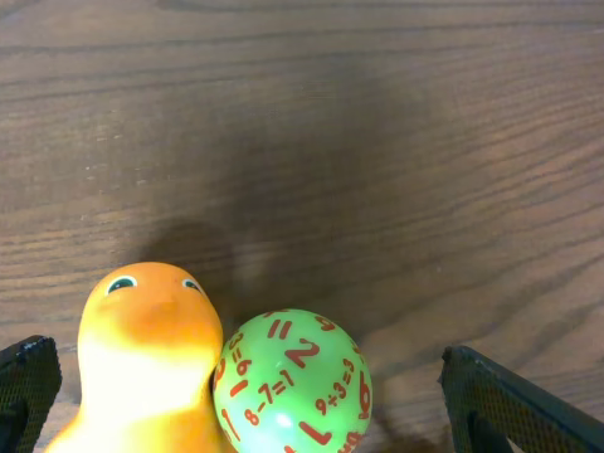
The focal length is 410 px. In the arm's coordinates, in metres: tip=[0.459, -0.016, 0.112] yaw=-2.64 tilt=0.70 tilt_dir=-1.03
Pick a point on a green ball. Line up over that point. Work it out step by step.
Green ball: at (293, 397)
Going straight down, the gripper lands at: (251, 360)
Gap right in the picture ≈ 0.014 m
Gap up in the picture ≈ -0.012 m
Picture right, in the arm's axes = (cos(yaw), sin(yaw)) = (cos(-2.64), sin(-2.64)) = (-0.877, -0.481)
Picture up, in the arm's axes = (-sin(yaw), cos(yaw)) = (0.481, -0.877)
Move = gap right × picture right + gap up × picture up = 0.014 × (-0.877, -0.481) + (-0.012) × (0.481, -0.877) = (-0.018, 0.004) m
New position = tip + move = (0.459, -0.016) + (-0.018, 0.004) = (0.441, -0.012) m
Distance to move = √((-0.018)² + 0.004²) = 0.018 m
Lined up before moving (within 0.02 m)? 0.018 < 0.02, so yes
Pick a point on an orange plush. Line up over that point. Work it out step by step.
Orange plush: at (151, 331)
Going straight down, the gripper lands at: (251, 360)
Gap right in the picture ≈ -0.038 m
Gap up in the picture ≈ 0.010 m
Picture right, in the arm's axes = (cos(yaw), sin(yaw)) = (cos(-2.64), sin(-2.64)) = (-0.877, -0.481)
Picture up, in the arm's axes = (-sin(yaw), cos(yaw)) = (0.481, -0.877)
Move = gap right × picture right + gap up × picture up = -0.038 × (-0.877, -0.481) + 0.010 × (0.481, -0.877) = (0.038, 0.010) m
New position = tip + move = (0.459, -0.016) + (0.038, 0.010) = (0.497, -0.006) m
Distance to move = √(0.038² + 0.010²) = 0.039 m
Lined up before moving (within 0.02 m)? 0.039 ≥ 0.02, so no
